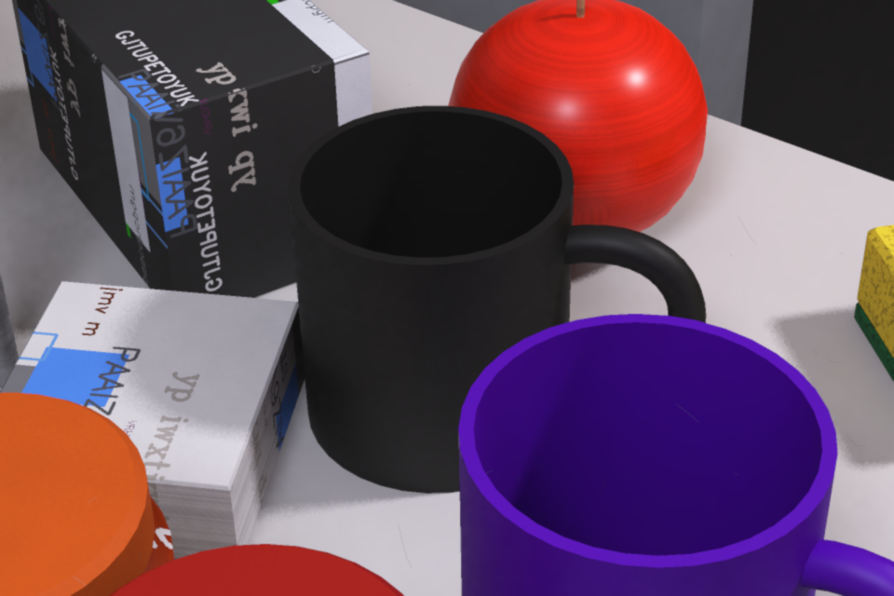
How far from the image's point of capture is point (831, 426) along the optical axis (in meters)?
0.349

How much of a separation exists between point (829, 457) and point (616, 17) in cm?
21.9

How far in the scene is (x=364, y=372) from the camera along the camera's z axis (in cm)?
45.0

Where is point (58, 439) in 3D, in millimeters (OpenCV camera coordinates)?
(-73, 27, 330)

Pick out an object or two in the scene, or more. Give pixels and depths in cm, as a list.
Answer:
- mug [436,312]: 43.2 cm

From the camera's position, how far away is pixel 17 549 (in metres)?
0.307

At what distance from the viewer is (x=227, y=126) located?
1.638 ft

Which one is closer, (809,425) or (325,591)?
(325,591)

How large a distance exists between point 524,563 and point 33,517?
9.2 centimetres

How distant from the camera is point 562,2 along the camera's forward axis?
53.4cm

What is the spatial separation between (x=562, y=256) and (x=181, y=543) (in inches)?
4.81

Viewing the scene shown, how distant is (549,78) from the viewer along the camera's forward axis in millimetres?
510

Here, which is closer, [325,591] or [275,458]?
[325,591]

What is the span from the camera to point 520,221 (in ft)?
1.606

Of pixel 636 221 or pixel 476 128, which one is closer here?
pixel 476 128

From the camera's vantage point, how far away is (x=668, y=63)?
20.50 inches

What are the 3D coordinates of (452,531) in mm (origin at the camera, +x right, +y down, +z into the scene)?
(1, 61, 459)

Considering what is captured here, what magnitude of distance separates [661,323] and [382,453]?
0.115 meters
